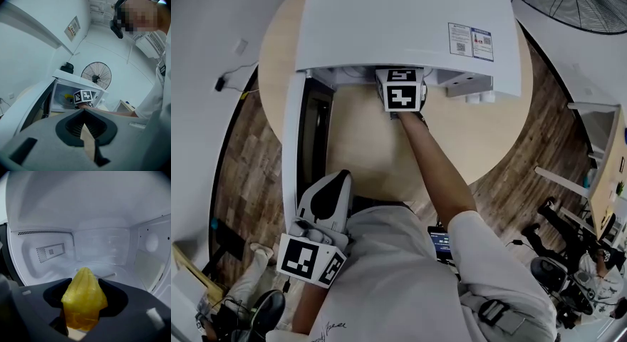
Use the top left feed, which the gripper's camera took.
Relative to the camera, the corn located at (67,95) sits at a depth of 0.405 metres.
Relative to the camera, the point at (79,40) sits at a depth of 1.286 metres.
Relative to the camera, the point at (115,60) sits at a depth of 1.452 metres.
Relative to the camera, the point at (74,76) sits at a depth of 0.416 metres.
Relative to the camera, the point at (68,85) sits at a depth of 0.258 metres.
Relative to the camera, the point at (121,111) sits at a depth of 1.751 metres.
